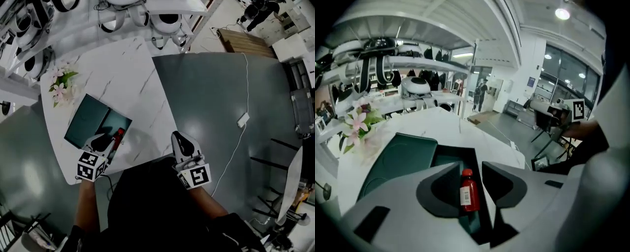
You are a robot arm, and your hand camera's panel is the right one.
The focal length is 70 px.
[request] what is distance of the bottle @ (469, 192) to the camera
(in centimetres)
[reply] 13.8cm
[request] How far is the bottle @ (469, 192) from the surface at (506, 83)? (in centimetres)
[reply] 393.5cm
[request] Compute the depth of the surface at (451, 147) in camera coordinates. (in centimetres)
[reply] 21.6cm
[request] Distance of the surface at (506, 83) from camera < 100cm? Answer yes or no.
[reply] No
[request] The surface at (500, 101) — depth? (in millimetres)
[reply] 3345mm
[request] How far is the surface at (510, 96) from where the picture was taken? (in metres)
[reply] 3.272m
